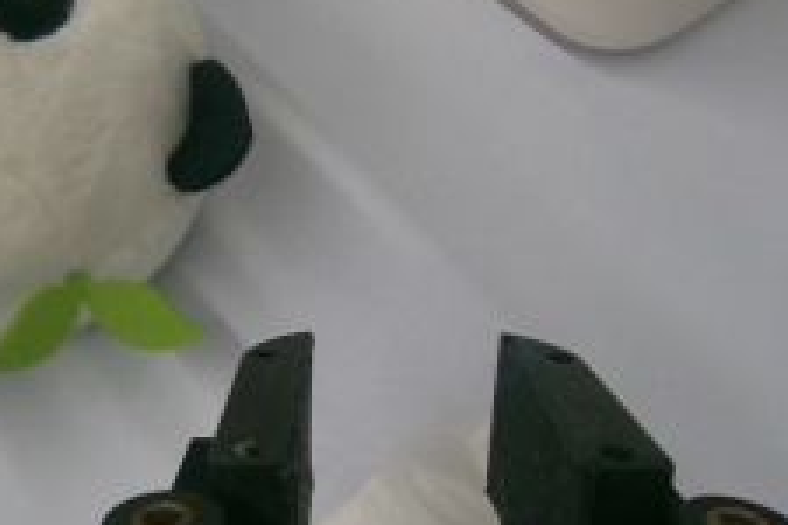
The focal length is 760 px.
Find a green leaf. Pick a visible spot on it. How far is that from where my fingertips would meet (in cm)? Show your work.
Where the fingertips would meet: pixel (389, 384), depth ~ 11.2 cm
Green leaf: pixel (134, 313), depth ~ 20.3 cm
Forward = object depth - fingertip depth = 20.3 - 11.2 = 9.1 cm
Right of the fingertips ~ -6.1 cm
Down from the fingertips ~ -1.4 cm
Distance = sqrt(forward**2 + right**2 + down**2) = sqrt(9.1**2 + (-6.1)**2 + (-1.4)**2) = 11.0 cm
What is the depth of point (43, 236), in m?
0.184
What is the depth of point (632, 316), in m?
0.226
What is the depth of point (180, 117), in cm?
20.1
